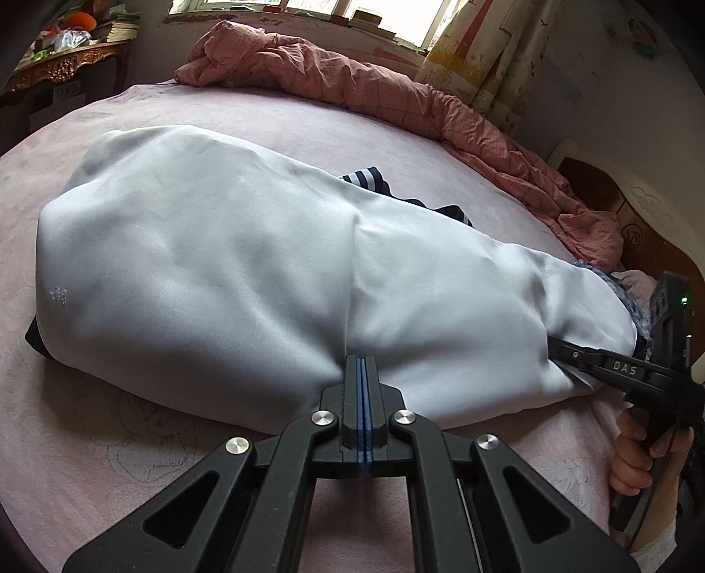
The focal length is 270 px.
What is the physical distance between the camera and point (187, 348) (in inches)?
3.00

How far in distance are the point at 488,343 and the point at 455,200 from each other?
352mm

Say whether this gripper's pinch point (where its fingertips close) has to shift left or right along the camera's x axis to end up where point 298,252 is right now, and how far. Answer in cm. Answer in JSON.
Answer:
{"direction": "left", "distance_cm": 2.4}

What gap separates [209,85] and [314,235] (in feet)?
2.759

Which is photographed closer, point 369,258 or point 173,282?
point 173,282

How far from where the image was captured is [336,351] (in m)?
0.113

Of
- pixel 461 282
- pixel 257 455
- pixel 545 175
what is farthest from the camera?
pixel 545 175

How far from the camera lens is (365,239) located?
16.8cm

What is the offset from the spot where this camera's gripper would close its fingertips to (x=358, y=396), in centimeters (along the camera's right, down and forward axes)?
(0.3, 0.1, -3.9)

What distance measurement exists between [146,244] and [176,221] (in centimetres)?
1.8

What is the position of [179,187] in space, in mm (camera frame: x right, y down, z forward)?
(-83, -51, 104)

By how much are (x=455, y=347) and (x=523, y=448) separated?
0.100 metres

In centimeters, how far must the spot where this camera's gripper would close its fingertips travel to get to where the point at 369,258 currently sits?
6.3

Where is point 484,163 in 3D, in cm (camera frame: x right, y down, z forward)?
(44.1, -43.0, 73.7)

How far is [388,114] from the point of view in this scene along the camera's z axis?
76.5 cm

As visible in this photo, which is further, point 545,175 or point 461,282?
point 545,175

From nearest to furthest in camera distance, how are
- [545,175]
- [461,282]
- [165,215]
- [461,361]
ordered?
[165,215], [461,361], [461,282], [545,175]

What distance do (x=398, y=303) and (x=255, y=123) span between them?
1.330 ft

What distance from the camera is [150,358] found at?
7.2 centimetres

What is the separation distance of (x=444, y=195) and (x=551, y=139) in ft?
4.747

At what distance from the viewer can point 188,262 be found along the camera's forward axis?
8.9cm

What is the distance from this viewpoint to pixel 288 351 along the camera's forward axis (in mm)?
95

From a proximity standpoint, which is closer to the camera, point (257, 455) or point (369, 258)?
point (257, 455)

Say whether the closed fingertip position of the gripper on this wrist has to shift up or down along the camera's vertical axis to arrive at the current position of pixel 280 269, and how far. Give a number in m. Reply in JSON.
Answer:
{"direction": "up", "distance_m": 0.045}

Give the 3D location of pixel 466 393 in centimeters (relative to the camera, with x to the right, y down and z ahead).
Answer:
(5.7, 4.9, 11.7)

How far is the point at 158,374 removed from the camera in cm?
7.4

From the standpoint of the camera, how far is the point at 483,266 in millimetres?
174
